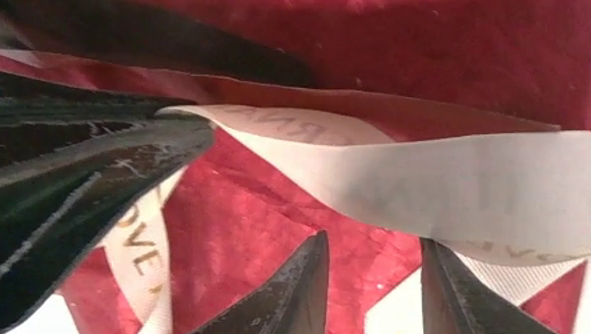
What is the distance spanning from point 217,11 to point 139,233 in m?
0.079

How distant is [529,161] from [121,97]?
10.5cm

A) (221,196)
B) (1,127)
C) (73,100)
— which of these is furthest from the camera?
(221,196)

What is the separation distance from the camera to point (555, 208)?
0.401 ft

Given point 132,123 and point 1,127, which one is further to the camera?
point 132,123

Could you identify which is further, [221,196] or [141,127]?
[221,196]

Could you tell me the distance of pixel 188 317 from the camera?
0.216m

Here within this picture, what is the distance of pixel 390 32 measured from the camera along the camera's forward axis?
0.149 meters

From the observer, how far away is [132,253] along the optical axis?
20.2 cm

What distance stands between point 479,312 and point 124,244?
0.453 ft

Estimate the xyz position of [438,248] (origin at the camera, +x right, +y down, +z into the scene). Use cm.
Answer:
(3.3, 1.9, 12.9)

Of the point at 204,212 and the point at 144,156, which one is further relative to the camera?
the point at 204,212

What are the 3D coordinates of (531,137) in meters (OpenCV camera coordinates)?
(0.053, -0.007, 0.122)

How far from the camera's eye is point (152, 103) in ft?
0.538

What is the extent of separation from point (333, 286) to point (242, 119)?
0.203ft

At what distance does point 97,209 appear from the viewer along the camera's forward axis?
0.552 feet

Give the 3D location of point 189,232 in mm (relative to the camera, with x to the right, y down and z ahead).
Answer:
(-36, 23, 207)

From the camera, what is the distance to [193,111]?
16.5cm

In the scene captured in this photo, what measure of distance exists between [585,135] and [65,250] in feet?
0.446

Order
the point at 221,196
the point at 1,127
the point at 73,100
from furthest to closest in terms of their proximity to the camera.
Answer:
the point at 221,196 > the point at 73,100 > the point at 1,127

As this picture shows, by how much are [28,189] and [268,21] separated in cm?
7.4

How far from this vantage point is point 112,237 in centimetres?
19.6

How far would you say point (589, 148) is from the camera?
0.406 ft
